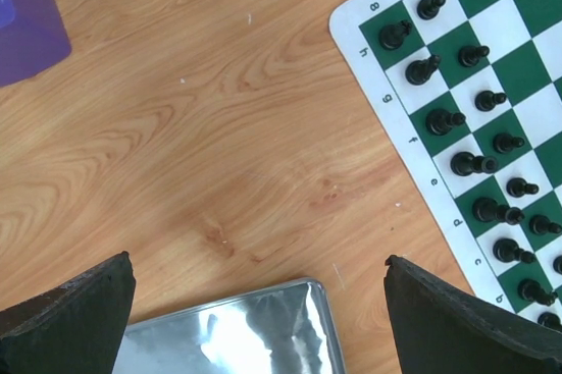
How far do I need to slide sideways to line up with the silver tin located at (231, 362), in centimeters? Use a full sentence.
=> The horizontal offset in the image from the tool tip to the silver tin located at (231, 362) is 2.3 centimeters left.
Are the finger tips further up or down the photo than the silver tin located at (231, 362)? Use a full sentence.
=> In the photo, the finger tips appear further up.
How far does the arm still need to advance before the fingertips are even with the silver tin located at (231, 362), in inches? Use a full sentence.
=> The forward distance from the fingertips along the tool axis to the silver tin located at (231, 362) is 1.7 inches.
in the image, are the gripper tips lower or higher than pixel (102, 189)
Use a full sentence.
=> In the image, the gripper tips appear lower than pixel (102, 189).
